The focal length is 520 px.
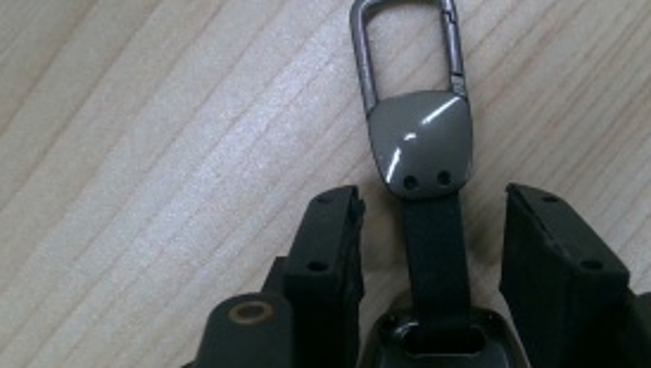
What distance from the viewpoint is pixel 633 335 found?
6.2 centimetres

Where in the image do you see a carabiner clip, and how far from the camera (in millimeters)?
[407, 32], 108 millimeters

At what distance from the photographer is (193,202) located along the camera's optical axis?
0.392 ft

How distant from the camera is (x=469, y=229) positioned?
11.2 cm

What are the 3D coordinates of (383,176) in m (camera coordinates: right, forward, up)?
(0.012, 0.102, 0.001)

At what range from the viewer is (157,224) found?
0.122 metres

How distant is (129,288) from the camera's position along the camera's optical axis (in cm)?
12.5

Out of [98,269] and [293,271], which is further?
[98,269]

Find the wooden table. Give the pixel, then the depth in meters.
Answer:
(115, 93), 0.118 meters

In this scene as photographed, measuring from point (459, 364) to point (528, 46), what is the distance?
2.64 inches

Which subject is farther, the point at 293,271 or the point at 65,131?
the point at 65,131

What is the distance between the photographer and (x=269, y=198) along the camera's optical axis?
11.7 centimetres

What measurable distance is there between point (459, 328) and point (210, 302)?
0.190ft

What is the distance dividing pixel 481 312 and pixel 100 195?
3.46 inches

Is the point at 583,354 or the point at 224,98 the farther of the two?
the point at 224,98

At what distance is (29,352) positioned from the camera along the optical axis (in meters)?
0.131

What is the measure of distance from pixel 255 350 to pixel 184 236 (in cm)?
6.3

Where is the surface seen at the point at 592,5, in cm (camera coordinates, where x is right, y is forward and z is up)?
(5.5, 10.2, 3.7)

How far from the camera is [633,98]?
0.338ft
